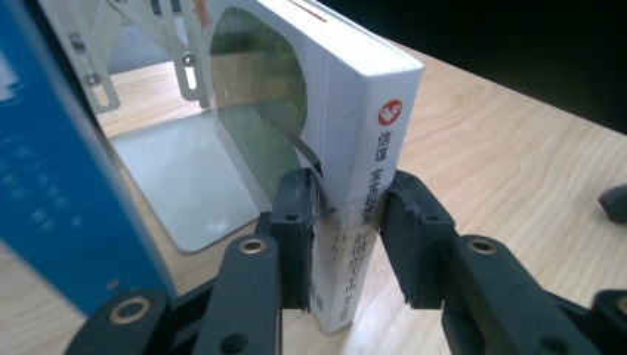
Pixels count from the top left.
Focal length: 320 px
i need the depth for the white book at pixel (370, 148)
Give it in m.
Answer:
Looks like 0.076 m.
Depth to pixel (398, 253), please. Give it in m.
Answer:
Somewhere near 0.086 m.
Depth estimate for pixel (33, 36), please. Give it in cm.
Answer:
6.8 cm from the camera.
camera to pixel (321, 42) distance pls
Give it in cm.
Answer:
About 7.5 cm.
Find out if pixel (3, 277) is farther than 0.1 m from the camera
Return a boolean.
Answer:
True
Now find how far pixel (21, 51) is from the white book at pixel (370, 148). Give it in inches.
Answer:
Straight line: 3.0 in.
